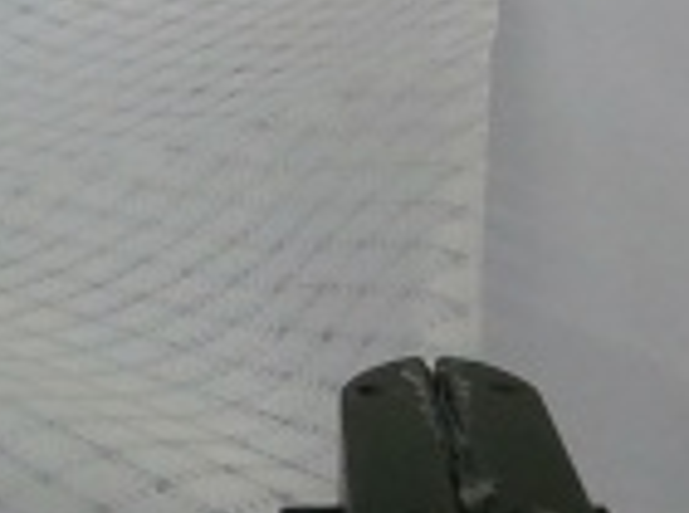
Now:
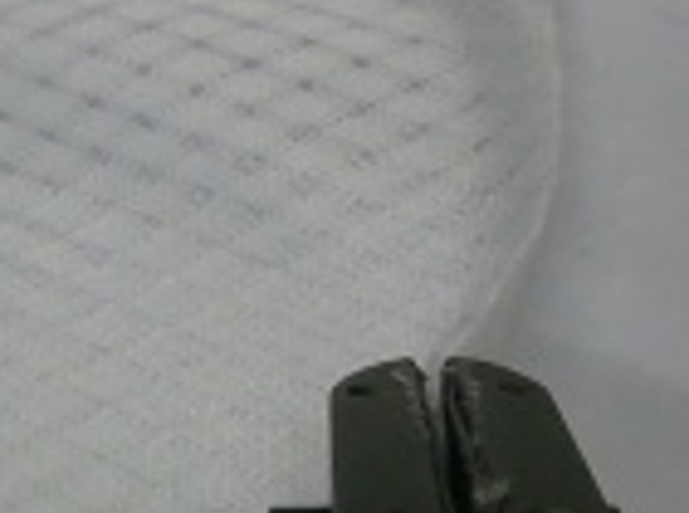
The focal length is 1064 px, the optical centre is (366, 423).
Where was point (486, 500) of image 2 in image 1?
on the gripper
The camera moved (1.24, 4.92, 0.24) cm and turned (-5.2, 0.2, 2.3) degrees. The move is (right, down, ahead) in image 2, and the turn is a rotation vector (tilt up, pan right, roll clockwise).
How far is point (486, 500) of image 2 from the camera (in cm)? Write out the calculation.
Same point in image 1: it moves with the camera, so can't triangulate
Estimated depth ≈ 8.2 cm
